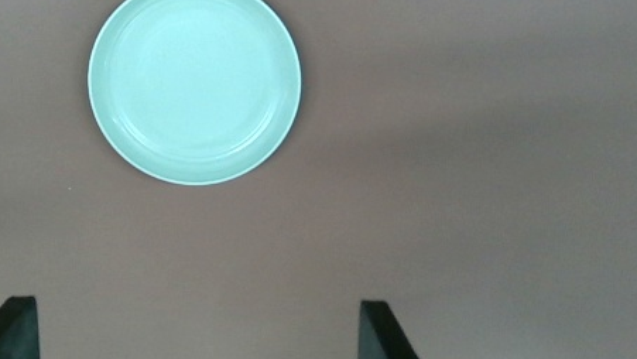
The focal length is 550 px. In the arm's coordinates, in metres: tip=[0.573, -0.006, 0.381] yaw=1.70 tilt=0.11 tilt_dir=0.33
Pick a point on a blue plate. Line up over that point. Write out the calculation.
Blue plate: pixel (194, 68)
Going straight down, the gripper lands at: (215, 88)
Gap right in the picture ≈ -0.020 m
Gap up in the picture ≈ 0.020 m
Picture right, in the arm's axes = (cos(yaw), sin(yaw)) = (cos(1.70), sin(1.70)) = (-0.129, 0.992)
Picture up, in the arm's axes = (-sin(yaw), cos(yaw)) = (-0.992, -0.129)
Move = gap right * picture right + gap up * picture up = -0.020 * (-0.129, 0.992) + 0.020 * (-0.992, -0.129) = (-0.017, -0.022) m
Target = tip + move = (0.573, -0.006) + (-0.017, -0.022) = (0.556, -0.028) m
Length of the move = sqrt((-0.017)^2 + (-0.022)^2) = 0.028 m
Lined up to begin with (within 0.02 m)? 0.028 >= 0.02, so no
